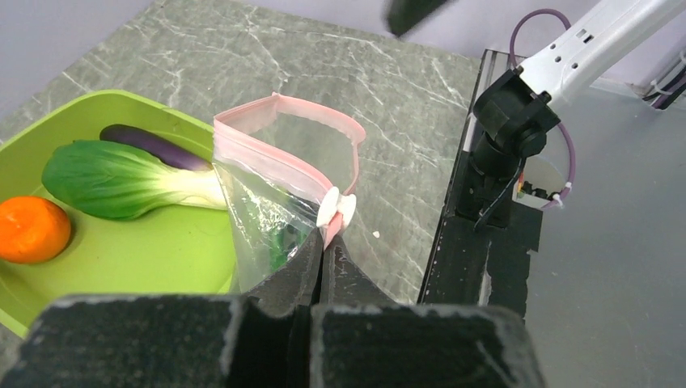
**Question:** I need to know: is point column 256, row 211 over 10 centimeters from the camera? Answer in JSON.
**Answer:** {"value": true}

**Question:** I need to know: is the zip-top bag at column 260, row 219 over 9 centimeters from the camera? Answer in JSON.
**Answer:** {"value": true}

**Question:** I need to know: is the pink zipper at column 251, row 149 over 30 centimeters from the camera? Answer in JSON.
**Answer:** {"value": false}

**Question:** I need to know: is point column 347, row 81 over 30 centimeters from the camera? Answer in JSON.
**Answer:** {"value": true}

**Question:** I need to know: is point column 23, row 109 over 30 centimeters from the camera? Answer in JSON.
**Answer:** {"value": true}

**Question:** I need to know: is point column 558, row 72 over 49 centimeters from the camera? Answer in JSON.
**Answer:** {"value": false}

